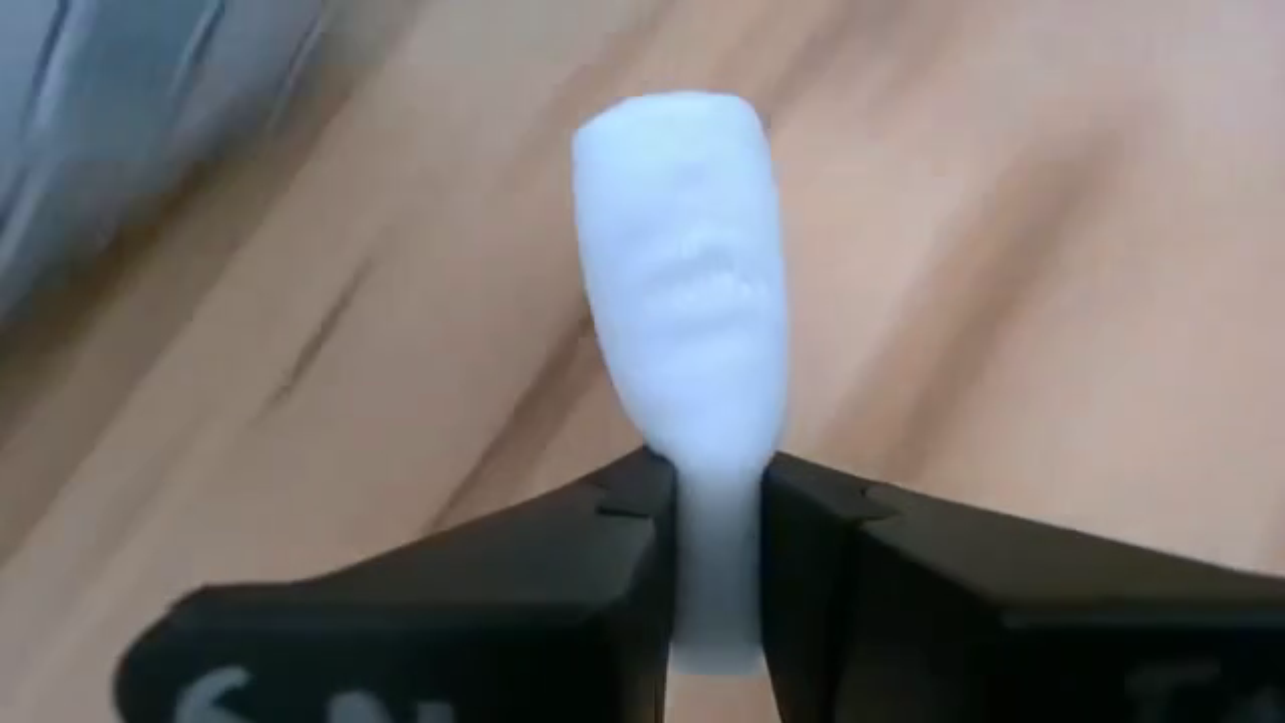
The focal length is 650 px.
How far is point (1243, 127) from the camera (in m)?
0.138
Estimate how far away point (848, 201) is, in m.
0.131
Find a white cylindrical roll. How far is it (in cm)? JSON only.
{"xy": [683, 282], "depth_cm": 8.8}
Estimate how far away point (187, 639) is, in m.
0.038
